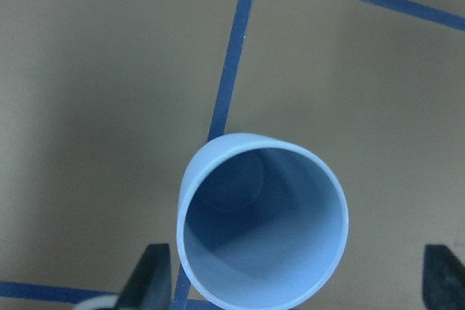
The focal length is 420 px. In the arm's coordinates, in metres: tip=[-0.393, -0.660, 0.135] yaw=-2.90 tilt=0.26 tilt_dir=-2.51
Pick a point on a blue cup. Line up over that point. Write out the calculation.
Blue cup: pixel (263, 213)
Spot straight below the gripper: (235, 187)
Offset right in the image ≈ 0.014 m
Offset up in the image ≈ -0.014 m
Image right, in the arm's axes = (cos(yaw), sin(yaw)) = (cos(-2.90), sin(-2.90)) = (-0.971, -0.239)
Image up, in the arm's axes = (-sin(yaw), cos(yaw)) = (0.239, -0.971)
Move = offset right × image right + offset up × image up = 0.014 × (-0.971, -0.239) + (-0.014) × (0.239, -0.971) = (-0.017, 0.010) m
New position = tip + move = (-0.393, -0.660) + (-0.017, 0.010) = (-0.410, -0.650) m
Distance to move = √((-0.017)² + 0.010²) = 0.01972 m
Already lined up (within 0.02 m)? 0.01972 < 0.02, so yes
